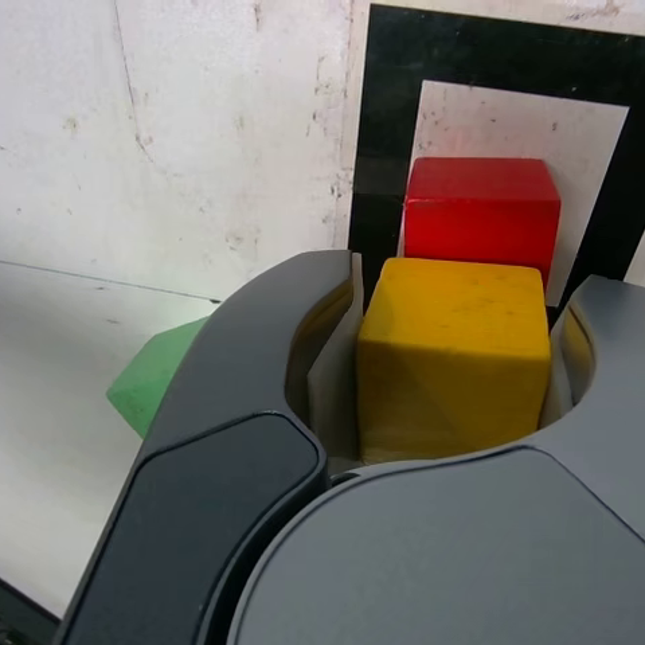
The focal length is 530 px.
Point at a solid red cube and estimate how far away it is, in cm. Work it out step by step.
Position in the image: (483, 218)
Endpoints: (405, 195), (558, 225)
Apparent size = √((558 - 405)² + (225 - 195)²) = 156 px
Actual size ≈ 4.0 cm
Distance = focal length · actual size / apparent size = 530 · 4.0 / 156 = 13.6 cm
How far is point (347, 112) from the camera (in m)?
0.166
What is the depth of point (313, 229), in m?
0.191
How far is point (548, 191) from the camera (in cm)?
13.8
